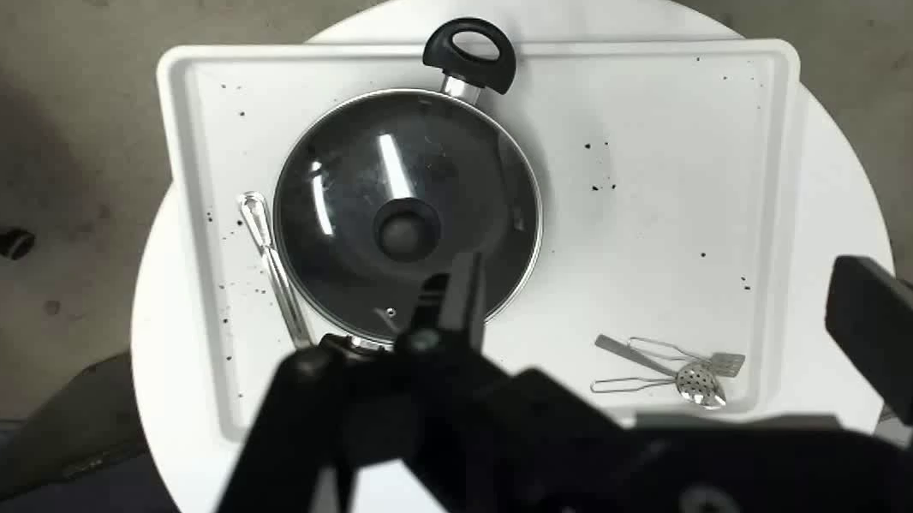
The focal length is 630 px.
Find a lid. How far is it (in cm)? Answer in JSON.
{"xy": [407, 190], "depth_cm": 62.8}
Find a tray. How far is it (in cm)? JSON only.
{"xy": [654, 124], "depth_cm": 68.6}
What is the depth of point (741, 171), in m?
0.705
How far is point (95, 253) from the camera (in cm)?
148.9
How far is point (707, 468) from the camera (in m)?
0.082
